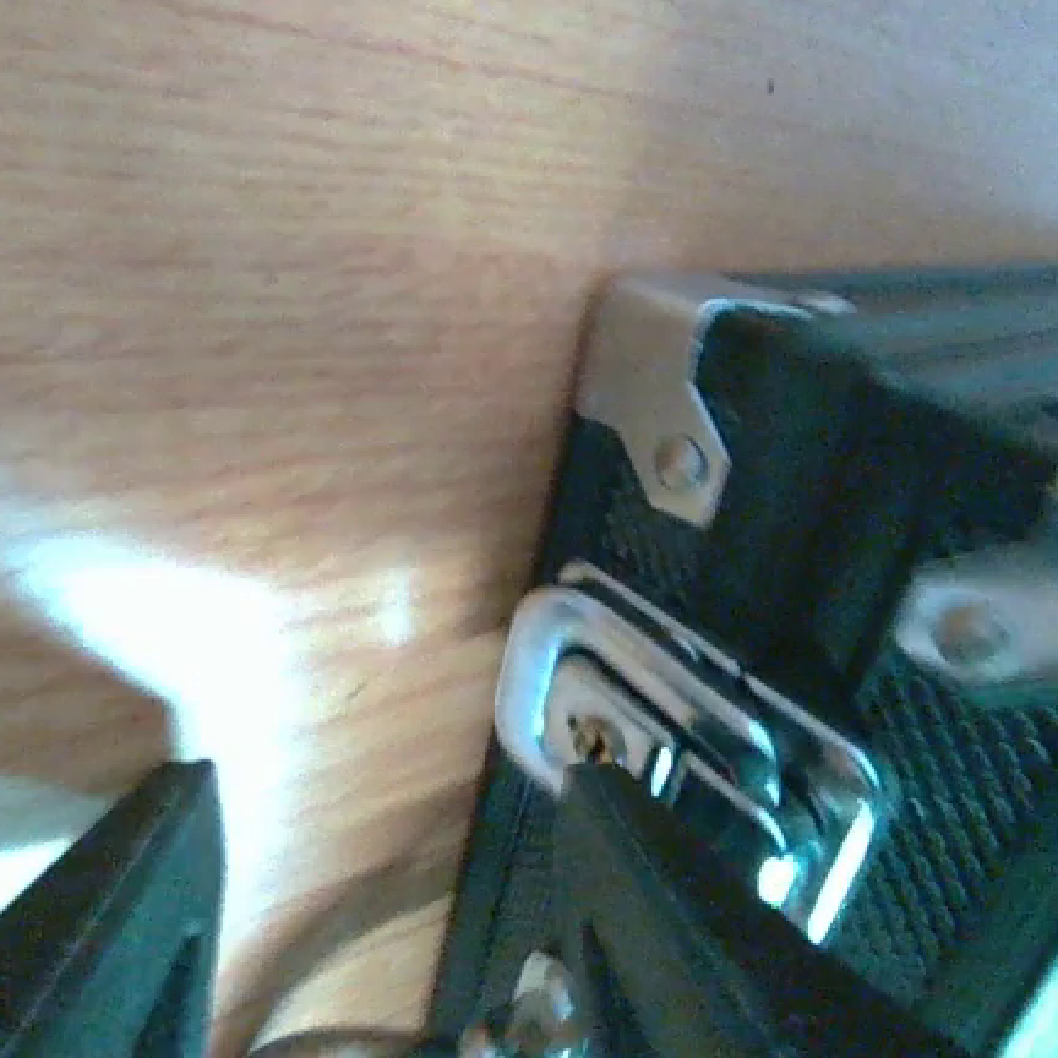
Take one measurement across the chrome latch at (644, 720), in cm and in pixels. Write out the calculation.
True size ≈ 4.1 cm
Edge pixels: (507, 640), (869, 851)
Apparent size = √((869 - 507)² + (851 - 640)²) = 419 px
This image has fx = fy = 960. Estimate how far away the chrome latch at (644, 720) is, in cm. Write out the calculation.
Depth = focal length × true size / apparent size = 960 × 4.1 / 419 = 9.4 cm
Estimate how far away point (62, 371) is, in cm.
7.2
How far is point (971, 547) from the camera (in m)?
0.076
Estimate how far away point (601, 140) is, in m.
0.095
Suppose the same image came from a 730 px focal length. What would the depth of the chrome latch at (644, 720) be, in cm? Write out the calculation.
Depth = focal length × true size / apparent size = 730 × 4.1 / 419 = 7.1 cm
